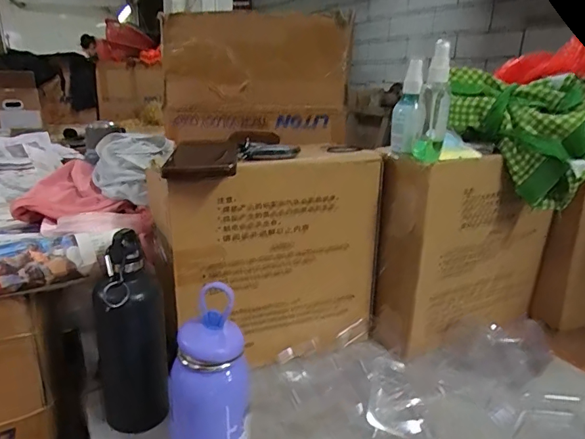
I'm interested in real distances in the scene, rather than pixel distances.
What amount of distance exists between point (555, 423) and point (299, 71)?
2.004 feet

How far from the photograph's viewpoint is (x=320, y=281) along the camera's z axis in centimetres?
61.1

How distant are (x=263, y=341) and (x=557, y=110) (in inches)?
18.65

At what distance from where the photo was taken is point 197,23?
2.354 ft

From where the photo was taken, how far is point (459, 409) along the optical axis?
0.548 meters

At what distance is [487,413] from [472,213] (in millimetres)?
245

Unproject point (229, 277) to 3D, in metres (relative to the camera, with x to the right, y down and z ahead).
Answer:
(-0.077, 0.071, 0.545)

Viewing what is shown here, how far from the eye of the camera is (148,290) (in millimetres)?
453

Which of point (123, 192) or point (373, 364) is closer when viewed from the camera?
point (373, 364)

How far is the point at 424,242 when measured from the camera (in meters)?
0.584

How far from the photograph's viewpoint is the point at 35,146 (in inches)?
50.12

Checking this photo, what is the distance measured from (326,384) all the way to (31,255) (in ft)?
1.223

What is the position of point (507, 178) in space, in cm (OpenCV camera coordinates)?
(28.8, -5.5, 63.1)

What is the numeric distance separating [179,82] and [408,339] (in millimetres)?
559

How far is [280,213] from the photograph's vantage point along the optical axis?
1.808 feet

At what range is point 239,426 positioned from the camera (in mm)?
407

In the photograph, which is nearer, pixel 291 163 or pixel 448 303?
pixel 291 163

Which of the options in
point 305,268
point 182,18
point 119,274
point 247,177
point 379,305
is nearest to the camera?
point 119,274

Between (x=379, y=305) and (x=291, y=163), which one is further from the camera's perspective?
(x=379, y=305)

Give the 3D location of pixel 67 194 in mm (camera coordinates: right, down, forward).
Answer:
(-334, -38, 648)

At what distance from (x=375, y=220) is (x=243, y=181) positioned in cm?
20.1

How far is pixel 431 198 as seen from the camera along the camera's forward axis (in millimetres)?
563

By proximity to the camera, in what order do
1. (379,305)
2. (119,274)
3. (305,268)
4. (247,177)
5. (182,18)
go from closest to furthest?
1. (119,274)
2. (247,177)
3. (305,268)
4. (379,305)
5. (182,18)
